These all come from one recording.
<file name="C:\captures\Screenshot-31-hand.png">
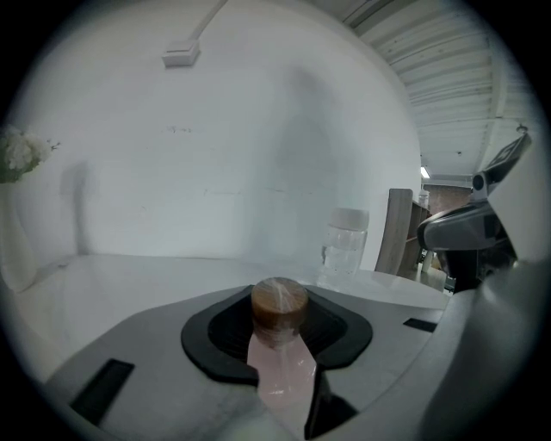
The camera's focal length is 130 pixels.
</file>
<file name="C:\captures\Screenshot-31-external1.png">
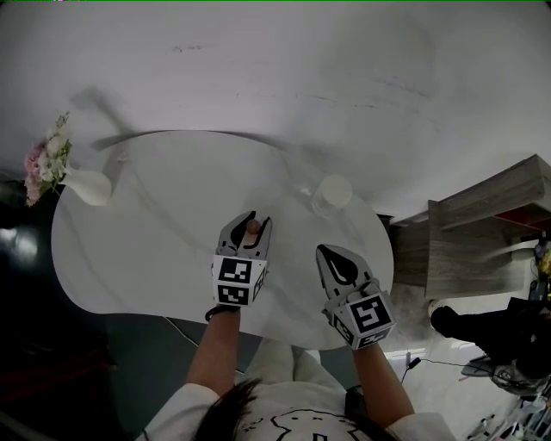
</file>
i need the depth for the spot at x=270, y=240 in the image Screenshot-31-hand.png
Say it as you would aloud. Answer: Fifteen inches.
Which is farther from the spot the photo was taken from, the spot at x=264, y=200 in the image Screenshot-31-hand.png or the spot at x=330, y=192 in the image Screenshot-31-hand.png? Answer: The spot at x=330, y=192 in the image Screenshot-31-hand.png.
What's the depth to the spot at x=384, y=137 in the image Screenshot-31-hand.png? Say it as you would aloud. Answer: Twenty-one inches.
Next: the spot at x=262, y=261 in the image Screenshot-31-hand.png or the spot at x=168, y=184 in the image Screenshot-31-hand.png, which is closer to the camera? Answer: The spot at x=168, y=184 in the image Screenshot-31-hand.png.
